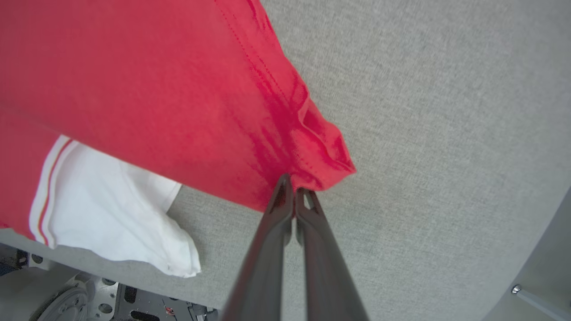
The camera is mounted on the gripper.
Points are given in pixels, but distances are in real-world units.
Now find how far point (93, 109) is from point (258, 38).
Best guess: 10.5 centimeters.
Range to point (81, 207)?
It's about 13.8 centimeters away.
How far is point (93, 179) from me, looking through this camera?
It's roughly 13.4 centimeters from the lens.
Q: distance between point (104, 125) and point (92, 68)?
Roughly 3.2 centimeters in a straight line.
